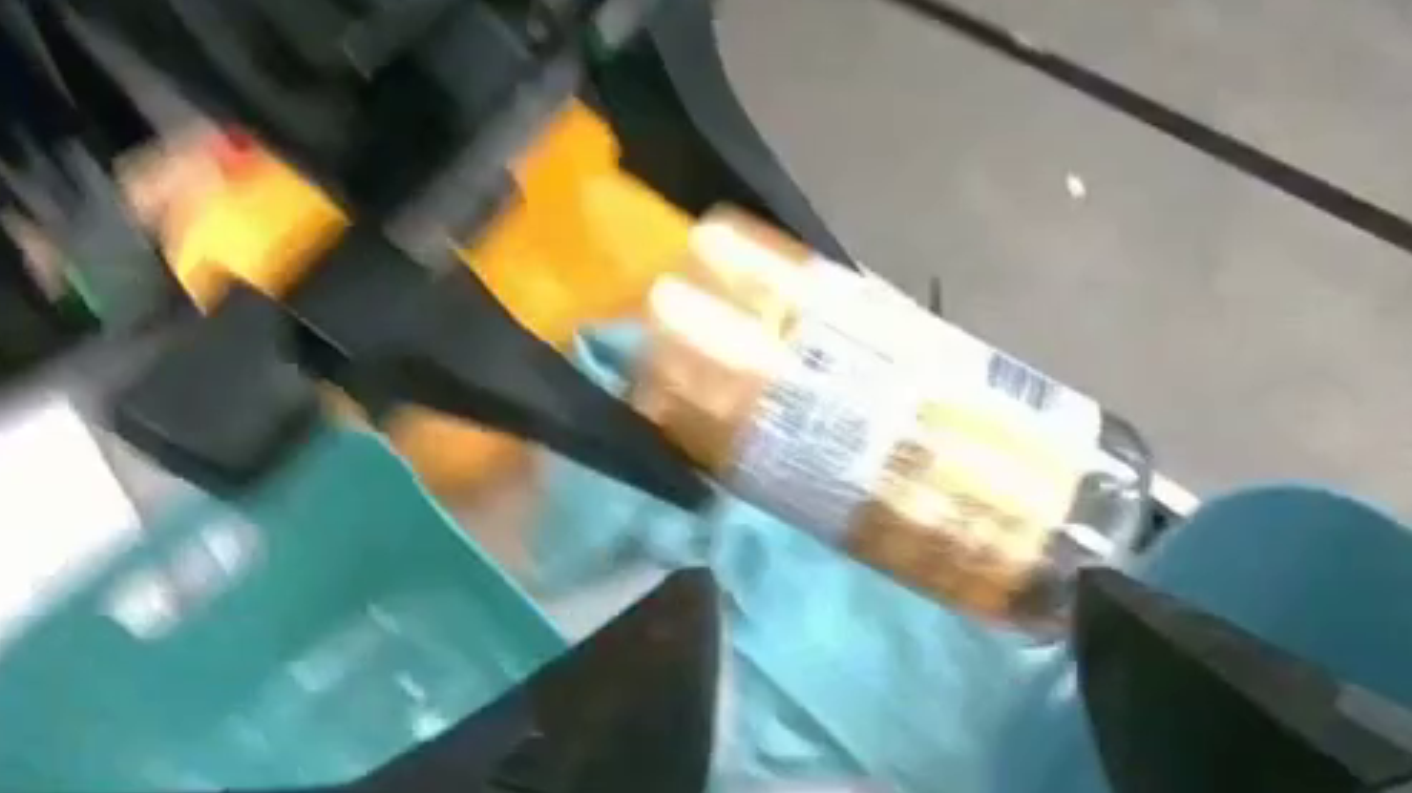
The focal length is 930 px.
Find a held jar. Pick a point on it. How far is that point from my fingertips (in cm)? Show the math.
Where the fingertips would meet: pixel (909, 602), depth ≈ 10.9 cm
Held jar: pixel (886, 445), depth ≈ 19.4 cm
Forward = object depth − fingertip depth = 19.4 − 10.9 = 8.5 cm
Right of the fingertips ≈ 0.3 cm
Down from the fingertips ≈ -1.8 cm
Straight-line distance = √(forward² + right² + down²) = √(8.5² + 0.3² + (-1.8)²) = 8.7 cm
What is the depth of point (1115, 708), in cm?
9.5
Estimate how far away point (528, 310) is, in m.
0.565
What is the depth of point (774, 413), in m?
0.195
